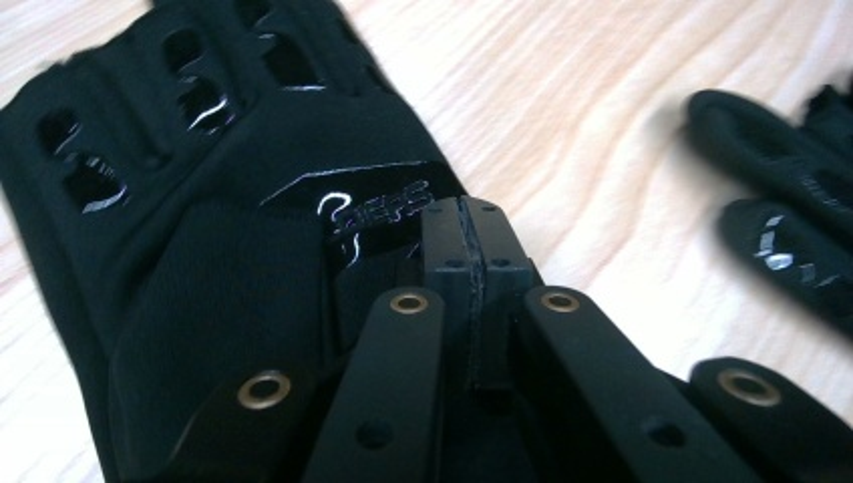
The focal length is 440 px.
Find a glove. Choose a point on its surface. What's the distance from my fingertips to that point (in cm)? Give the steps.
Where the fingertips would meet: pixel (465, 249), depth ≈ 11.2 cm
Glove: pixel (224, 166), depth ≈ 10.4 cm
Forward = object depth - fingertip depth = 10.4 - 11.2 = -0.8 cm
Right of the fingertips ≈ -5.8 cm
Down from the fingertips ≈ -2.0 cm
Distance = sqrt(forward^2 + right^2 + down^2) = sqrt((-0.8)^2 + (-5.8)^2 + (-2.0)^2) = 6.2 cm
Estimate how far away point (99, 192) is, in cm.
9.8
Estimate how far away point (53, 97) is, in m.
0.104
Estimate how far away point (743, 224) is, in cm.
12.2
